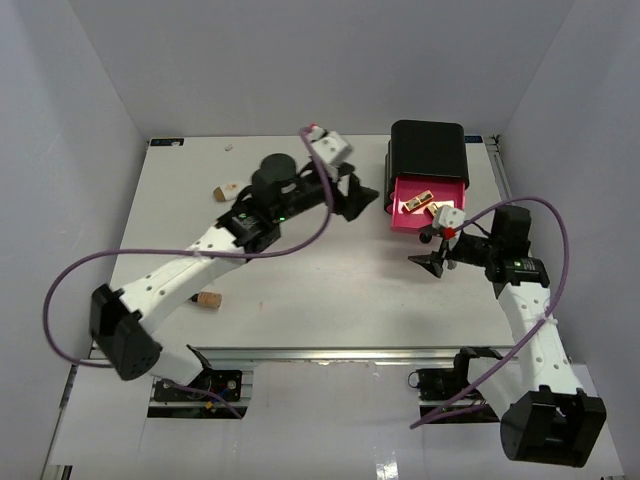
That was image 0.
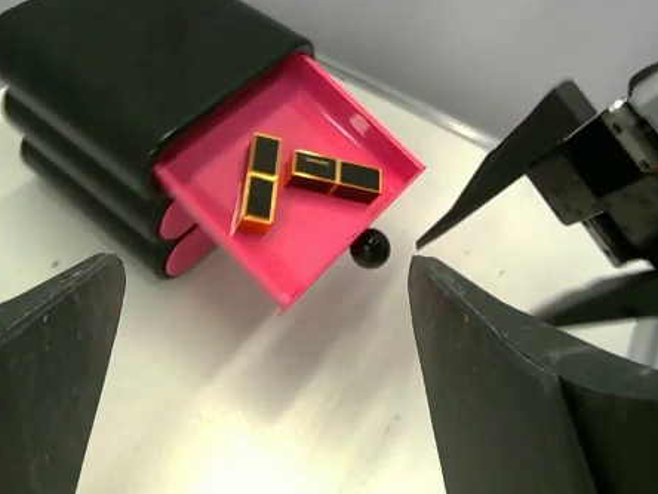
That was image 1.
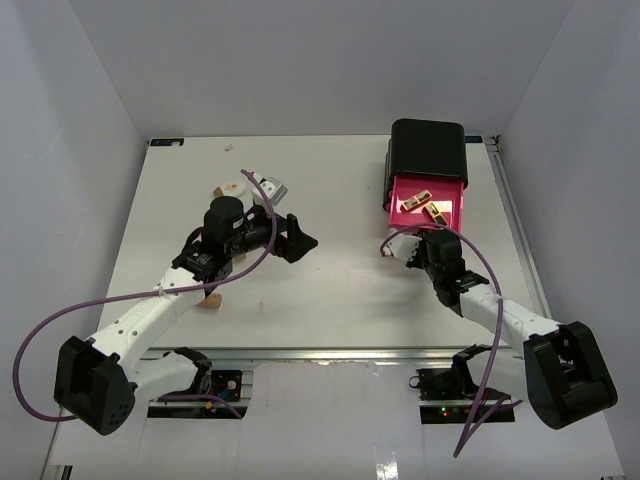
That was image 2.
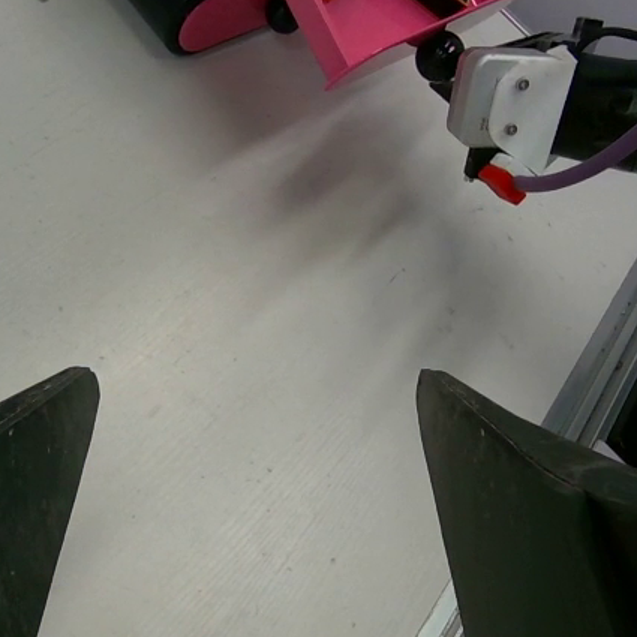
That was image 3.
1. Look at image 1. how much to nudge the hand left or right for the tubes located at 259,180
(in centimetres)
1.4 cm left
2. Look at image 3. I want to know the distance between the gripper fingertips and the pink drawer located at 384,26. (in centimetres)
around 30.5 cm
